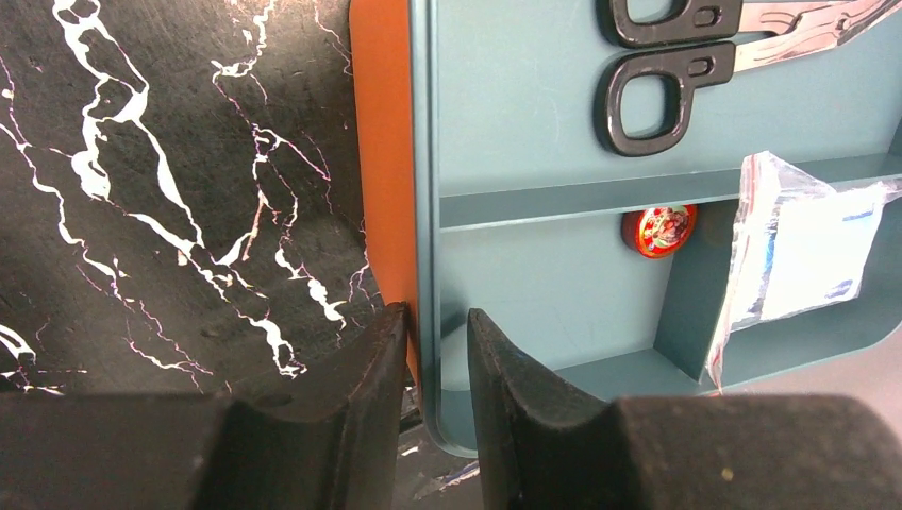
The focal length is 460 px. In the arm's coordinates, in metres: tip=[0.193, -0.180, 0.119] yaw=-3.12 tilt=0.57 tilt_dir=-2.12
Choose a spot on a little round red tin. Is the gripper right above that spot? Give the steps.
Little round red tin: pixel (658, 227)
Going straight down, the gripper lands at: (372, 218)
Gap right in the picture ≈ 0.103 m
Gap up in the picture ≈ 0.013 m
Picture right, in the arm's axes = (cos(yaw), sin(yaw)) = (cos(-3.12), sin(-3.12)) = (-1.000, -0.022)
Picture up, in the arm's axes = (-sin(yaw), cos(yaw)) = (0.022, -1.000)
Move = gap right × picture right + gap up × picture up = 0.103 × (-1.000, -0.022) + 0.013 × (0.022, -1.000) = (-0.103, -0.015) m
Target = tip + move = (0.193, -0.180) + (-0.103, -0.015) = (0.090, -0.195) m
Distance to move = √((-0.103)² + (-0.015)²) = 0.104 m
Lined up (within 0.02 m)? 0.104 ≥ 0.02, so no
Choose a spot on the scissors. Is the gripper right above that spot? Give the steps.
Scissors: pixel (813, 27)
Going straight down, the gripper lands at: (372, 218)
Gap right in the picture ≈ 0.159 m
Gap up in the picture ≈ 0.090 m
Picture right, in the arm's axes = (cos(yaw), sin(yaw)) = (cos(-3.12), sin(-3.12)) = (-1.000, -0.022)
Picture up, in the arm's axes = (-sin(yaw), cos(yaw)) = (0.022, -1.000)
Move = gap right × picture right + gap up × picture up = 0.159 × (-1.000, -0.022) + 0.090 × (0.022, -1.000) = (-0.157, -0.093) m
Target = tip + move = (0.193, -0.180) + (-0.157, -0.093) = (0.036, -0.273) m
Distance to move = √((-0.157)² + (-0.093)²) = 0.182 m
Lined up (within 0.02 m)? 0.182 ≥ 0.02, so no
